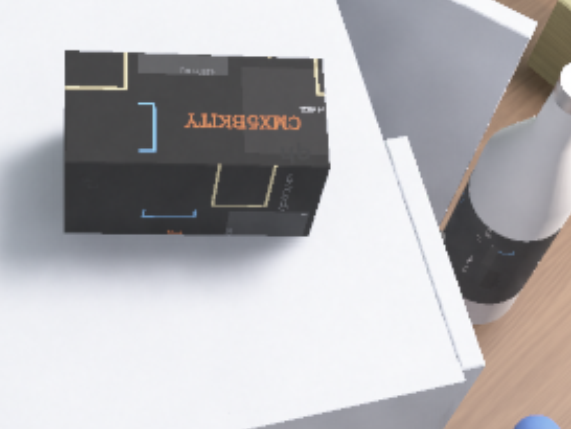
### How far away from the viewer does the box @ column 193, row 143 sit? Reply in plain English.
Looking through the camera, the box @ column 193, row 143 is about 78.4 cm away.

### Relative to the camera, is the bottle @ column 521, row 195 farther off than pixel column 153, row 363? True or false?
true

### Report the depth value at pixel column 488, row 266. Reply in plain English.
In camera coordinates, pixel column 488, row 266 has a depth of 112.3 cm.

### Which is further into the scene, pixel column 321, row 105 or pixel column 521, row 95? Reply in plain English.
Of pixel column 321, row 105 and pixel column 521, row 95, the more remote from the camera is pixel column 521, row 95.

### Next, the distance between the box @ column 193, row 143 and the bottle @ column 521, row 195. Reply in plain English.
From the box @ column 193, row 143 to the bottle @ column 521, row 195 it is 33.0 cm.

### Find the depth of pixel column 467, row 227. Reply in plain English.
The z-distance from the camera to pixel column 467, row 227 is 110.8 cm.

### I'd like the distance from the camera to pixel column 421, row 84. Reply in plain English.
Pixel column 421, row 84 lies at roughly 103.4 cm from the camera.

